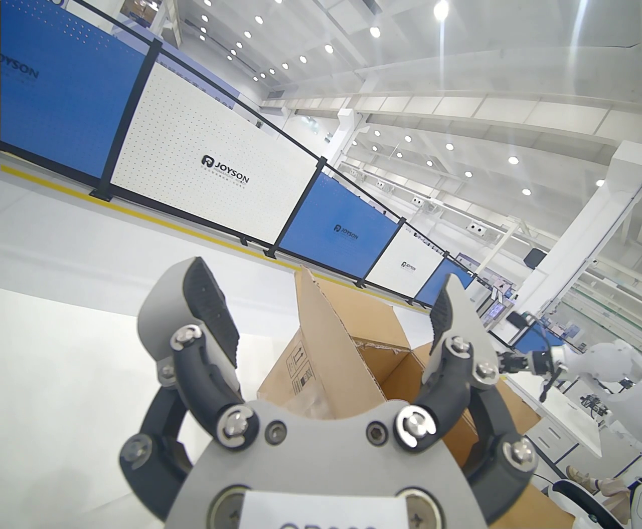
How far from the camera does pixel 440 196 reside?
28.168ft

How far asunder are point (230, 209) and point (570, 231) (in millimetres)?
7314

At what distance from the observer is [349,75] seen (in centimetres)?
809.7

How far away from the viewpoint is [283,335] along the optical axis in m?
1.647

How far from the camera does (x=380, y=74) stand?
759.8 cm

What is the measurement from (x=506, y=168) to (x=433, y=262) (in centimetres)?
574.2

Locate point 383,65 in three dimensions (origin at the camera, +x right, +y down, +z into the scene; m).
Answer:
(1.747, -6.280, 7.258)

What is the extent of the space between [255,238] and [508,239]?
7.885 metres

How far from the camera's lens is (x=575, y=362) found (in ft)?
1.481

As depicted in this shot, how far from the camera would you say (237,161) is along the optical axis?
2.073 m

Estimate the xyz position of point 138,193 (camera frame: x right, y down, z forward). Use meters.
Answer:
(-1.545, -0.585, 1.887)

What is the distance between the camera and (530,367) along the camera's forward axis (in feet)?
1.673

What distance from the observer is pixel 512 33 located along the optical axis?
4.531 metres

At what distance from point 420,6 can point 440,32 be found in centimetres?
75.5

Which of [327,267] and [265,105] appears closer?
[327,267]

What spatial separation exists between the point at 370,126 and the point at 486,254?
19.438 feet

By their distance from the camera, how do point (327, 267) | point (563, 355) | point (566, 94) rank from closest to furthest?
1. point (563, 355)
2. point (327, 267)
3. point (566, 94)

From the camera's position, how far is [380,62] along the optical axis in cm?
718.1

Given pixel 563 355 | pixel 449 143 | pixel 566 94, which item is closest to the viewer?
pixel 563 355

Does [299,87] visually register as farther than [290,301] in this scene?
Yes

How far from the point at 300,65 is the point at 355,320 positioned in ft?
35.483

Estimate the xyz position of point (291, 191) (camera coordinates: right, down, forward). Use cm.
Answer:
(-36.6, -74.9, 242.9)

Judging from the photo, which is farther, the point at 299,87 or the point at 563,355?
the point at 299,87
